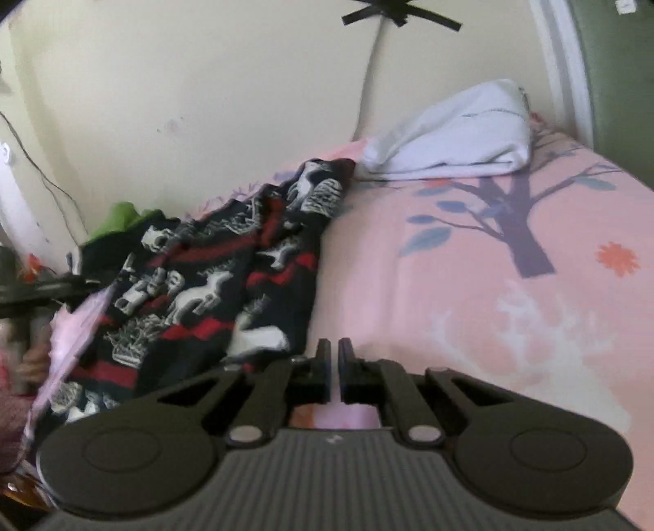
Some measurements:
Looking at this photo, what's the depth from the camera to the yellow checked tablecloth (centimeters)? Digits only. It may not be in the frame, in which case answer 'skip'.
skip

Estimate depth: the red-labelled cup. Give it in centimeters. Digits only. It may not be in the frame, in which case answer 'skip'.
skip

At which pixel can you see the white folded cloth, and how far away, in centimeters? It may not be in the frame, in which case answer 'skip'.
<458, 131>, 26.0 cm

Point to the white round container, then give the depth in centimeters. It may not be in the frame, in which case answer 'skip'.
skip

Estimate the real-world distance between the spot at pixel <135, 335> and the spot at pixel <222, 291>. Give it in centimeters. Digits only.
11.9

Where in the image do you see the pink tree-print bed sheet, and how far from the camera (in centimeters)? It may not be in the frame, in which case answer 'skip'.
<469, 261>, 17.4 cm

